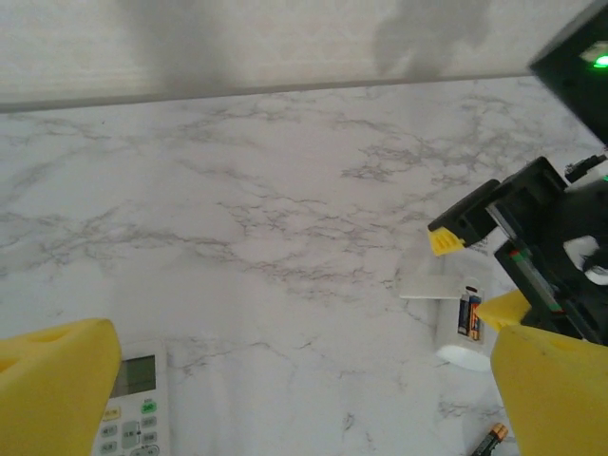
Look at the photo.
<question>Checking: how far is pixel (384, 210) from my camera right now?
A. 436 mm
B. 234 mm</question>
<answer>A. 436 mm</answer>
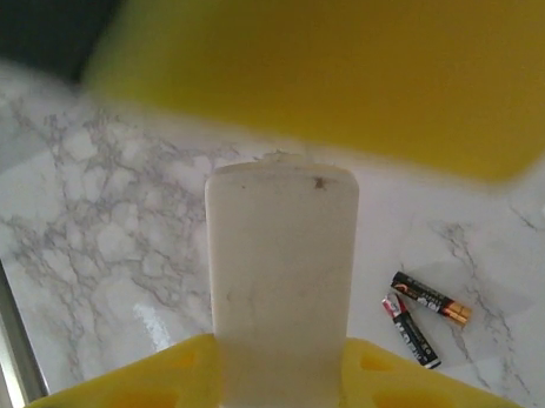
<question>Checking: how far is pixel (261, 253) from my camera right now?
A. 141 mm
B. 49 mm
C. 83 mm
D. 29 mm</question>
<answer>C. 83 mm</answer>
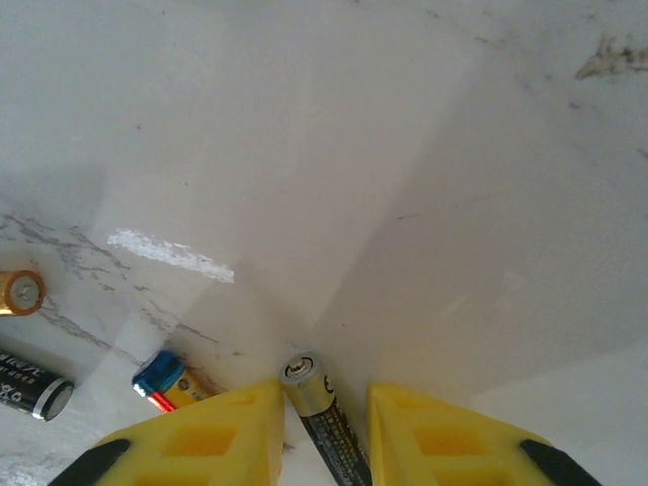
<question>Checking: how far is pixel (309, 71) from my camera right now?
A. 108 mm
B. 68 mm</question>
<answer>B. 68 mm</answer>
